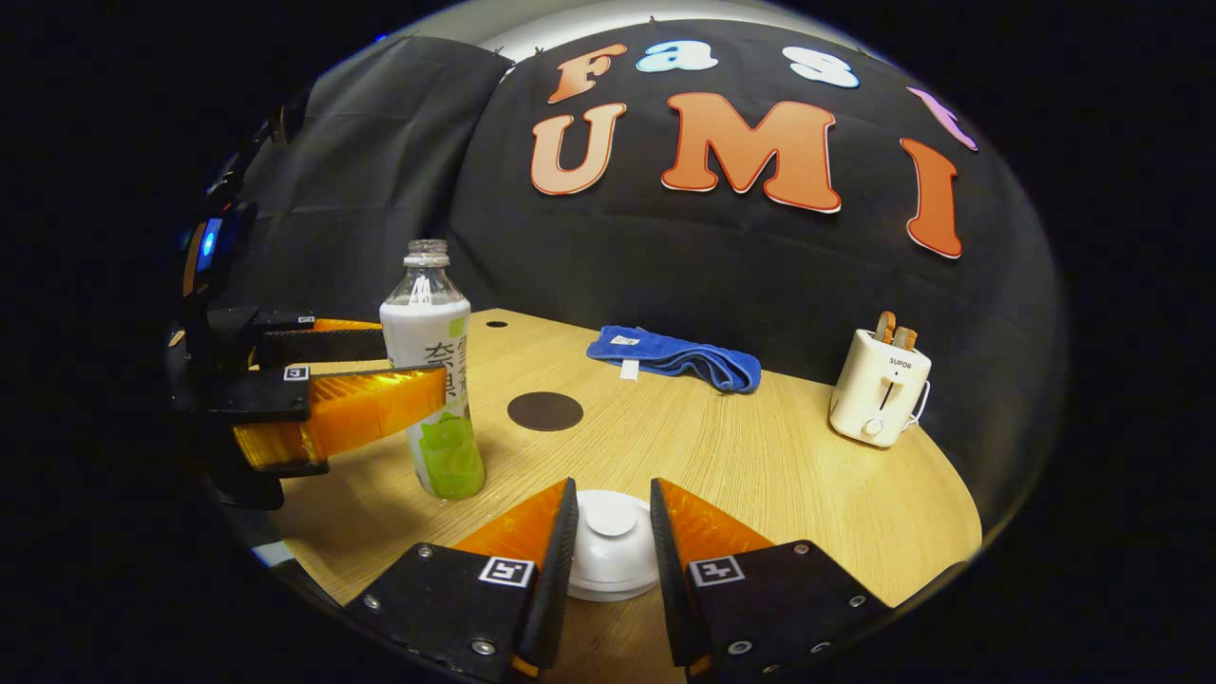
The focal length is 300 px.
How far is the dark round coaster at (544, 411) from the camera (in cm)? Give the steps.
Actual size ≈ 9.3 cm
Opposite edges: (507, 411), (583, 411)
Size in the image = 583 − 507 = 76 px
Depth = focal length × actual size ÷ size in the image = 300 × 9.3 ÷ 76 = 36.7 cm
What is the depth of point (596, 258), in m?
0.657
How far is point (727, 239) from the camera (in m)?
0.510
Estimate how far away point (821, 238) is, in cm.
40.9
